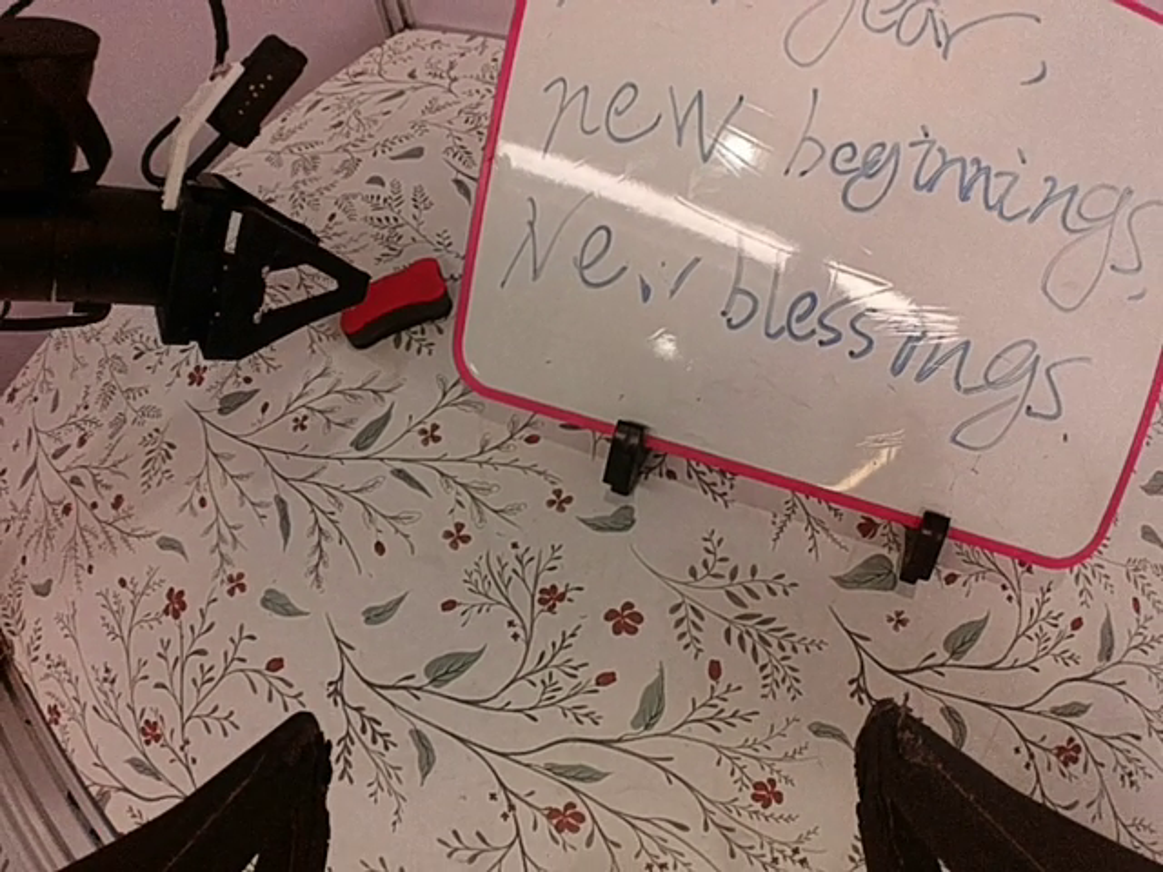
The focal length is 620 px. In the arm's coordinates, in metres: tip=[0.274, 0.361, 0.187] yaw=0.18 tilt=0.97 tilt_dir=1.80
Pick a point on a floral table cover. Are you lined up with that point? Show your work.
Floral table cover: pixel (555, 673)
Where the gripper would land, going straight down: (626, 753)
Offset right in the image ≈ -0.031 m
Offset up in the image ≈ 0.038 m
Image right, in the arm's axes = (cos(yaw), sin(yaw)) = (cos(0.18), sin(0.18)) = (0.984, 0.179)
Image up, in the arm's axes = (-sin(yaw), cos(yaw)) = (-0.179, 0.984)
Move = offset right × image right + offset up × image up = -0.031 × (0.984, 0.179) + 0.038 × (-0.179, 0.984) = (-0.037, 0.032) m
New position = tip + move = (0.274, 0.361) + (-0.037, 0.032) = (0.237, 0.393) m
Distance to move = √((-0.037)² + 0.032²) = 0.049 m
Lined up (within 0.02 m)? 0.049 ≥ 0.02, so no
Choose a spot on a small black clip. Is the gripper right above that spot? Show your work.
Small black clip: pixel (627, 449)
Where the gripper would land, going straight down: (626, 753)
Offset right in the image ≈ 0.007 m
Offset up in the image ≈ 0.134 m
Image right, in the arm's axes = (cos(yaw), sin(yaw)) = (cos(0.18), sin(0.18)) = (0.984, 0.179)
Image up, in the arm's axes = (-sin(yaw), cos(yaw)) = (-0.179, 0.984)
Move = offset right × image right + offset up × image up = 0.007 × (0.984, 0.179) + 0.134 × (-0.179, 0.984) = (-0.017, 0.133) m
New position = tip + move = (0.274, 0.361) + (-0.017, 0.133) = (0.257, 0.494) m
Distance to move = √((-0.017)² + 0.133²) = 0.134 m
Lined up (within 0.02 m)? 0.134 ≥ 0.02, so no
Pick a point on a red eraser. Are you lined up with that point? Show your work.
Red eraser: pixel (409, 298)
Where the gripper would land, going straight down: (626, 753)
Offset right in the image ≈ -0.117 m
Offset up in the image ≈ 0.250 m
Image right, in the arm's axes = (cos(yaw), sin(yaw)) = (cos(0.18), sin(0.18)) = (0.984, 0.179)
Image up, in the arm's axes = (-sin(yaw), cos(yaw)) = (-0.179, 0.984)
Move = offset right × image right + offset up × image up = -0.117 × (0.984, 0.179) + 0.250 × (-0.179, 0.984) = (-0.160, 0.225) m
New position = tip + move = (0.274, 0.361) + (-0.160, 0.225) = (0.114, 0.586) m
Distance to move = √((-0.160)² + 0.225²) = 0.276 m
Lined up (within 0.02 m)? 0.276 ≥ 0.02, so no
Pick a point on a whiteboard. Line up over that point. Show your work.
Whiteboard: pixel (838, 244)
Where the gripper would land, going straight down: (626, 753)
Offset right in the image ≈ 0.105 m
Offset up in the image ≈ 0.187 m
Image right, in the arm's axes = (cos(yaw), sin(yaw)) = (cos(0.18), sin(0.18)) = (0.984, 0.179)
Image up, in the arm's axes = (-sin(yaw), cos(yaw)) = (-0.179, 0.984)
Move = offset right × image right + offset up × image up = 0.105 × (0.984, 0.179) + 0.187 × (-0.179, 0.984) = (0.070, 0.203) m
New position = tip + move = (0.274, 0.361) + (0.070, 0.203) = (0.344, 0.564) m
Distance to move = √(0.070² + 0.203²) = 0.215 m
Lined up before the move (within 0.02 m)? 0.215 ≥ 0.02, so no
